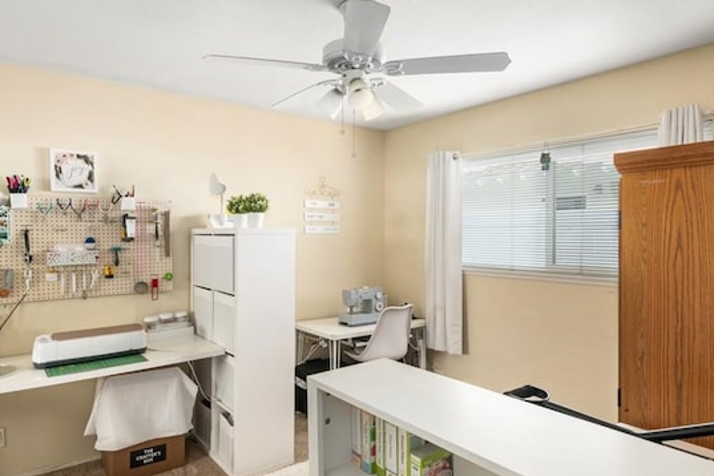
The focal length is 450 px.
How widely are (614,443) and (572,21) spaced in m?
1.91

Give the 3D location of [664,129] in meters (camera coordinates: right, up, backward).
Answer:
(1.68, 0.59, -2.55)

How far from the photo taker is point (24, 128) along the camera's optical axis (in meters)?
2.57

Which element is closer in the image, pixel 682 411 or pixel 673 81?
pixel 682 411

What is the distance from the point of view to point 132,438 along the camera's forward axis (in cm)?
256

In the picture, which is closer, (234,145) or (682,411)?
(682,411)

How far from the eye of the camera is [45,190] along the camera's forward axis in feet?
8.69

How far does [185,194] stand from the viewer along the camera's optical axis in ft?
10.4

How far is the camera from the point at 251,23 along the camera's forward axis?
2.10 metres

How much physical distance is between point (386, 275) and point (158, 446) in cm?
245

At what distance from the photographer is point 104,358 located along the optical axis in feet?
8.14

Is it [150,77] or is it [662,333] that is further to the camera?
[150,77]

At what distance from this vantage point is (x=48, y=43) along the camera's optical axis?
226cm

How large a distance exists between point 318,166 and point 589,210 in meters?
2.12

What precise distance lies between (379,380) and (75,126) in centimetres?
256

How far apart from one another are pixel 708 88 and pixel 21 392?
4210 mm

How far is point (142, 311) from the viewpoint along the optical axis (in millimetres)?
2997

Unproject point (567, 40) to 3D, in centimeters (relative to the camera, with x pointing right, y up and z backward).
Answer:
(108, 102, -237)

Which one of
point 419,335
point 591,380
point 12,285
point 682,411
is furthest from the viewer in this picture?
point 419,335

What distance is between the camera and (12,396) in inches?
100

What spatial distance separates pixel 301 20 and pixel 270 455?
8.07 feet

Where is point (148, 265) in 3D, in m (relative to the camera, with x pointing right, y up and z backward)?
(-1.44, -0.19, -3.01)

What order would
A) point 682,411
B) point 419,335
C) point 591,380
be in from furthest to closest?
point 419,335
point 591,380
point 682,411
